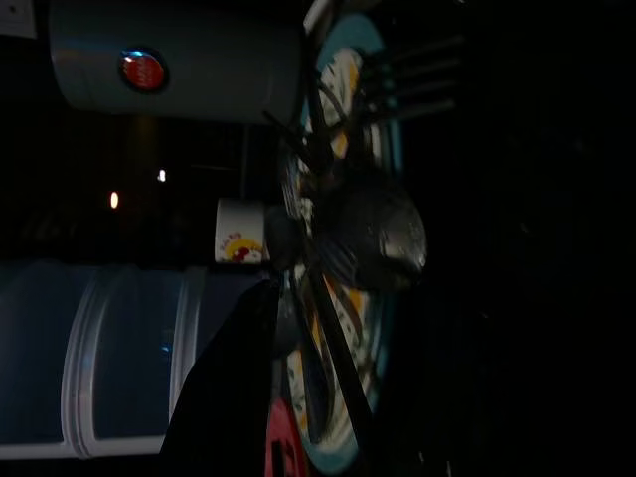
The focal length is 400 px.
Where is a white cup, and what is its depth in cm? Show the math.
Position in the image: (239, 234)
Edges: (240, 201), (240, 263)
Size in the image = 263 − 201 = 62 px
Actual size ≈ 7.9 cm
Depth = focal length × actual size ÷ size in the image = 400 × 7.9 ÷ 62 = 51.0 cm
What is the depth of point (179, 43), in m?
0.397
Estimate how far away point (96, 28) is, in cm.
37.5
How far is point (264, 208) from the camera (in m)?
0.511
